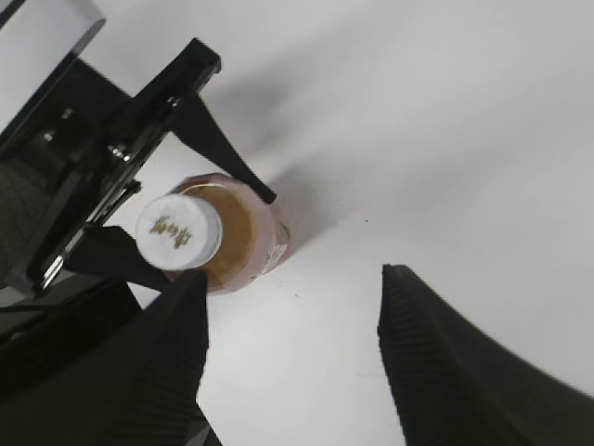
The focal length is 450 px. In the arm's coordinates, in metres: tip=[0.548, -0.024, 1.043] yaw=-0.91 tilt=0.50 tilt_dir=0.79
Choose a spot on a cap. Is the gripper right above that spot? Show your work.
Cap: at (178, 231)
Spot straight below the gripper: (312, 257)
Error right in the picture ≈ -0.048 m
Error up in the picture ≈ 0.020 m
Picture right, in the arm's axes = (cos(yaw), sin(yaw)) = (cos(-0.91), sin(-0.91)) = (0.614, -0.790)
Picture up, in the arm's axes = (-sin(yaw), cos(yaw)) = (0.790, 0.614)
Move = error right × picture right + error up × picture up = -0.048 × (0.614, -0.790) + 0.020 × (0.790, 0.614) = (-0.014, 0.050) m
Target = tip + move = (0.548, -0.024) + (-0.014, 0.050) = (0.534, 0.026) m
Length of the move = √((-0.014)² + 0.050²) = 0.052 m
Lined up (within 0.02 m)? 0.052 ≥ 0.02, so no
